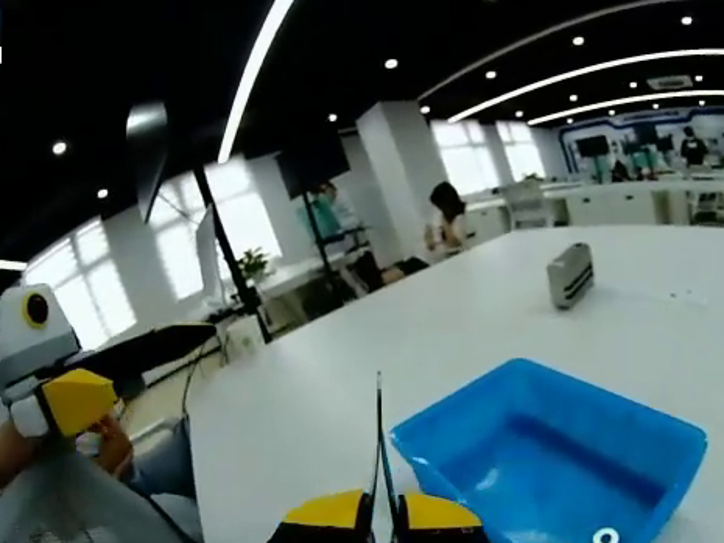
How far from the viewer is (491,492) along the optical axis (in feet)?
0.544

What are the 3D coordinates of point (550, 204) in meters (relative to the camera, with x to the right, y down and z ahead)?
(1.646, -0.669, 2.562)

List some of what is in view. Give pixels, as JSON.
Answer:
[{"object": "tweezers", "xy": [382, 448]}]

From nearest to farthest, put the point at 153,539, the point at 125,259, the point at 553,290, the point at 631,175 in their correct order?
the point at 153,539 < the point at 553,290 < the point at 125,259 < the point at 631,175

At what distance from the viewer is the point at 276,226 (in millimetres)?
4527

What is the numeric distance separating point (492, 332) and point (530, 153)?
6.937m

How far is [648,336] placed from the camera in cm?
25.1

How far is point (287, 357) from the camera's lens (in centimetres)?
58.4

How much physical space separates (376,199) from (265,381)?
4.697 meters

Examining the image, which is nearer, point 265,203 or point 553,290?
point 553,290

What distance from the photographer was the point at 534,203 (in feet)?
8.607

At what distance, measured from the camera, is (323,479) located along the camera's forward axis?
234 mm

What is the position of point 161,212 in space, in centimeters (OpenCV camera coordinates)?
(-266.8, -91.3, 379.7)

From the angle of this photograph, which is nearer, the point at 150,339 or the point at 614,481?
the point at 614,481

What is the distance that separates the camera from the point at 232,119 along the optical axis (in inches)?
117.87

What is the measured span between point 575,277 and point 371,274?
2192 mm

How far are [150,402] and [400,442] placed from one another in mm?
3989

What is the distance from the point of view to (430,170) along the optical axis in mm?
4237
